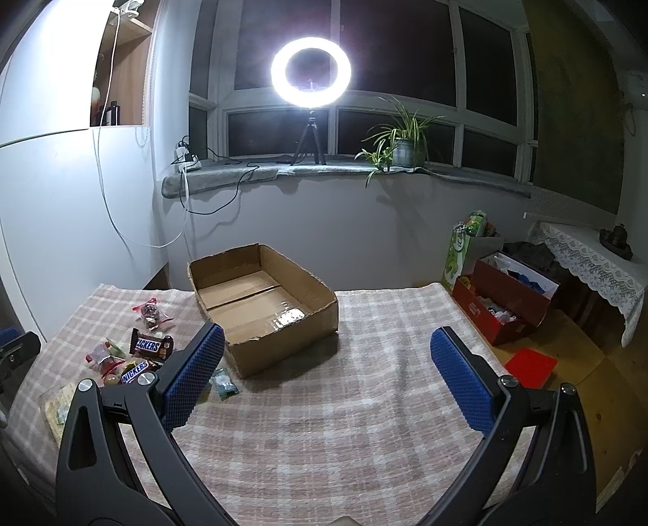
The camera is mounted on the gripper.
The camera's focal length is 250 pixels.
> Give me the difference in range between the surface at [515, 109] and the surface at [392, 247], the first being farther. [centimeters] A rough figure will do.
The gap is 43 cm.
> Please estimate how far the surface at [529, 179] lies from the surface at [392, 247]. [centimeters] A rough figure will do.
They're about 173 cm apart.
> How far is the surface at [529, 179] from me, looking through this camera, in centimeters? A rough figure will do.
It's 152 cm away.
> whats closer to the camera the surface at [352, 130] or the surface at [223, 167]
the surface at [223, 167]
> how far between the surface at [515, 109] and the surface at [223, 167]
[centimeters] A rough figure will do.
About 216 cm, straight-line.
